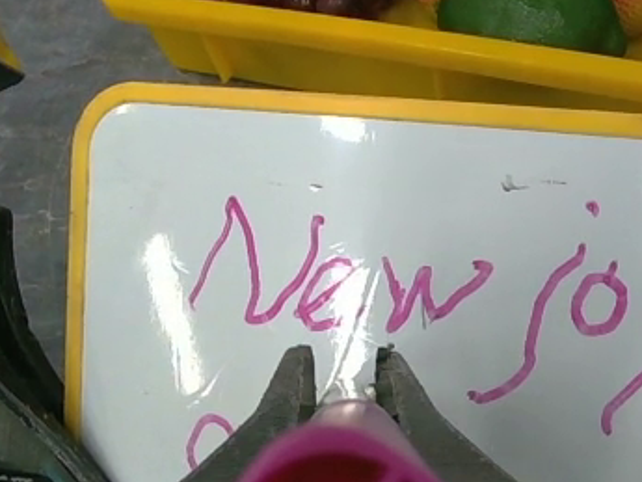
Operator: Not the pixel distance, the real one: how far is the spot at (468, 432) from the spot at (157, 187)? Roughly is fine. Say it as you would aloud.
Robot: Eleven centimetres.
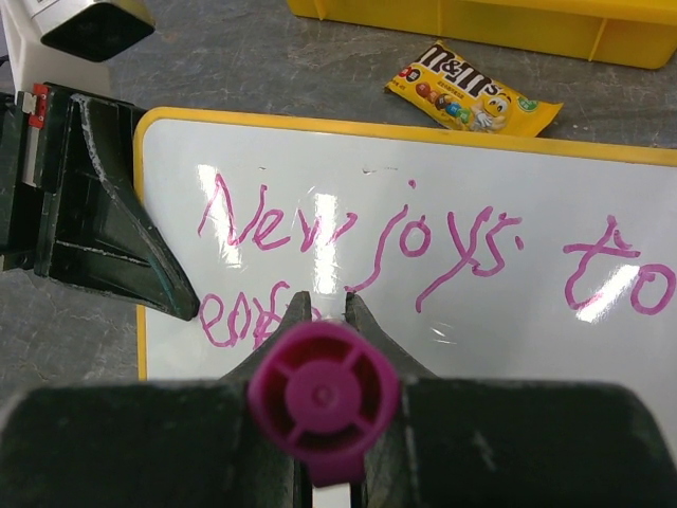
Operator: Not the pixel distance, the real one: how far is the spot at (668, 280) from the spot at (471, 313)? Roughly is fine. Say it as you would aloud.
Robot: Seven centimetres.
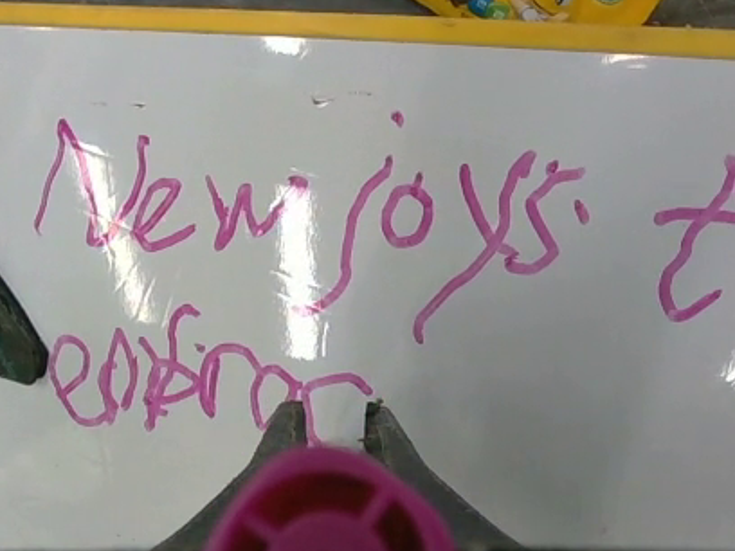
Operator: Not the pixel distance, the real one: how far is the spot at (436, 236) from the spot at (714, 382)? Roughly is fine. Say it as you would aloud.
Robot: Seven centimetres.
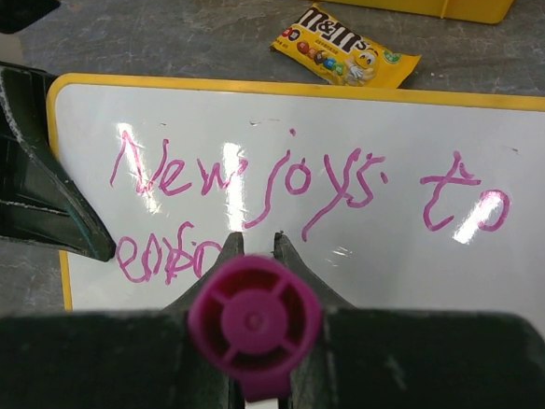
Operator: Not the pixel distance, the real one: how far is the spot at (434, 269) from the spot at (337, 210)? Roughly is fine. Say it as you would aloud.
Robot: Five centimetres.
